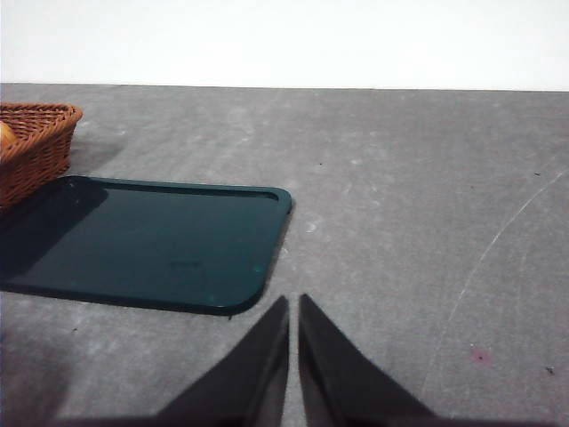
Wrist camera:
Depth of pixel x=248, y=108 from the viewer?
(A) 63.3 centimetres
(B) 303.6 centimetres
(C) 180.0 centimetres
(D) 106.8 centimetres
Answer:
(A) 63.3 centimetres
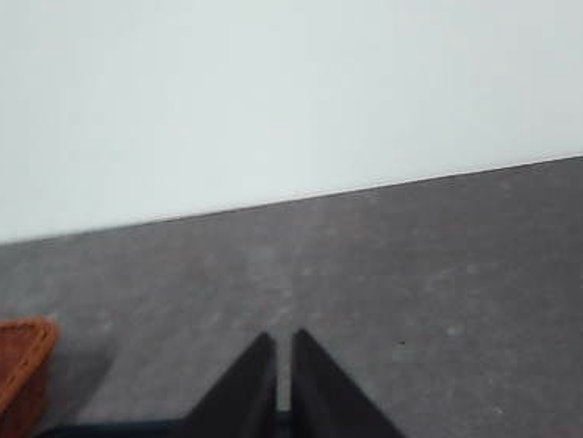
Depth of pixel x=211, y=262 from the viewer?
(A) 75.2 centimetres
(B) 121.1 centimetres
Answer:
(A) 75.2 centimetres
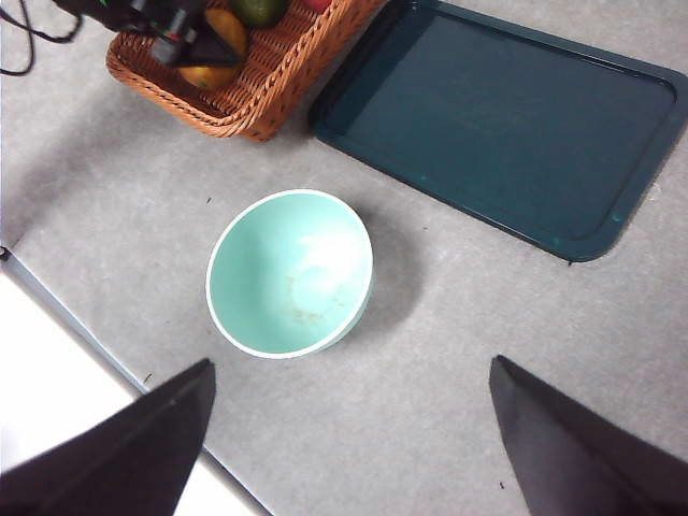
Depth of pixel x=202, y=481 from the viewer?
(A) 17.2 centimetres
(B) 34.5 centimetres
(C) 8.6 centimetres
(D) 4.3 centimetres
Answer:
(B) 34.5 centimetres
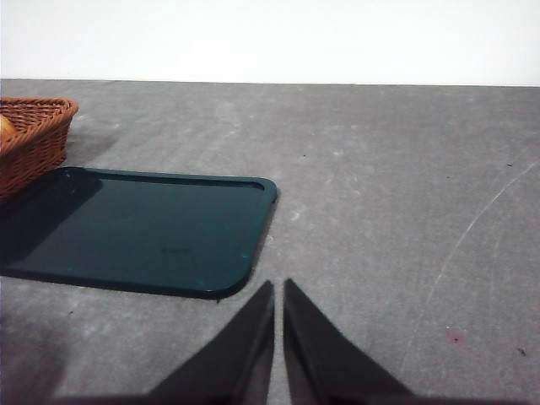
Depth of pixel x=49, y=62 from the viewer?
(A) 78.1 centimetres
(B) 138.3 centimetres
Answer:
(A) 78.1 centimetres
